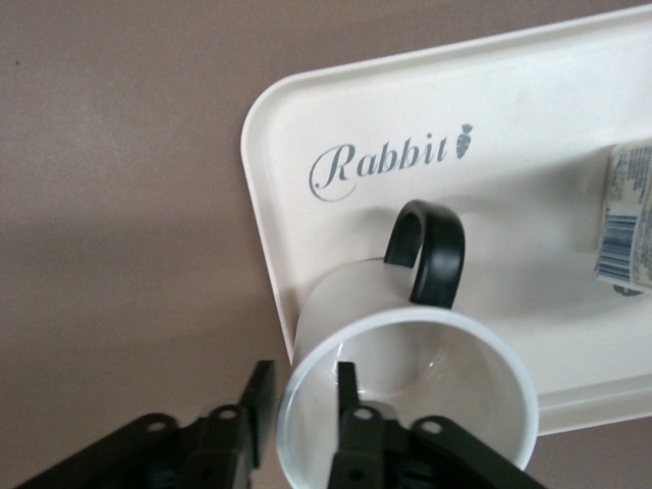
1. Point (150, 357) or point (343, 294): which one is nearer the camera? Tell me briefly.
Should be point (343, 294).
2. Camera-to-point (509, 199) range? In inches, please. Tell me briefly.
Approximately 8.3 inches.
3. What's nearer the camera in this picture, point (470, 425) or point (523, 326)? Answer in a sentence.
That would be point (470, 425).
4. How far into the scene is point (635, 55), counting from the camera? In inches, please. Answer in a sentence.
Point (635, 55) sits about 7.7 inches away.
